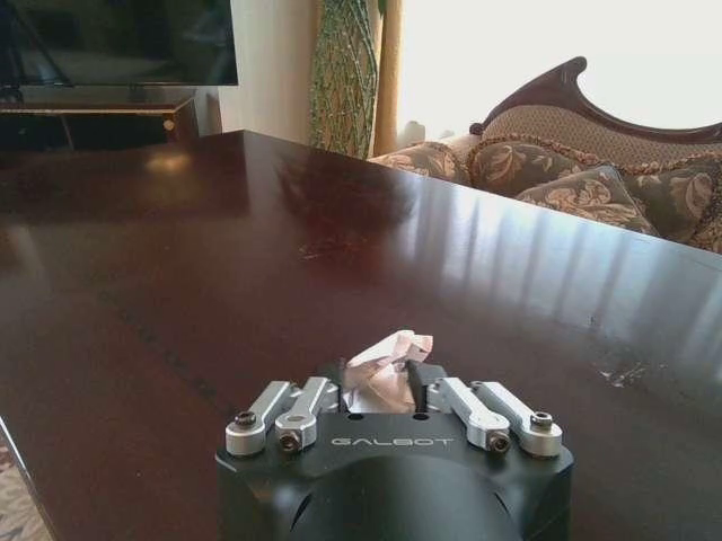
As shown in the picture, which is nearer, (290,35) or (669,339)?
(669,339)

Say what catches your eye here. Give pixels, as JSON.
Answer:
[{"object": "crumpled white paper wad", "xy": [385, 365]}]

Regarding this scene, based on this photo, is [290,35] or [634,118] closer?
[634,118]

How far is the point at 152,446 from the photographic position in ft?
0.58

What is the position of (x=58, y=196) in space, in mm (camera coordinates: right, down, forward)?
(-291, -75, 426)

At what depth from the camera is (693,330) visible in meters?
0.26

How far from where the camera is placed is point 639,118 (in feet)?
4.59

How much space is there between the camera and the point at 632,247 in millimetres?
359

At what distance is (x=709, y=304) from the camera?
0.29 metres

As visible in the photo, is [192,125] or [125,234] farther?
[192,125]

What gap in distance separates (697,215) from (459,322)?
4.079 ft

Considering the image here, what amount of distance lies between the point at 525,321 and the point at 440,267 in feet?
0.26

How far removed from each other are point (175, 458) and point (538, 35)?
91.22 inches

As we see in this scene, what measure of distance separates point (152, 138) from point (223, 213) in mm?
1920

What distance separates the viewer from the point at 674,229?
46.64 inches

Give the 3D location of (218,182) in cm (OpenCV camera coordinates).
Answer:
(-15.3, -10.1, 48.7)

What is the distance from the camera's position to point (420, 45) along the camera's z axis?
2.43m

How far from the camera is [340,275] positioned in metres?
0.31
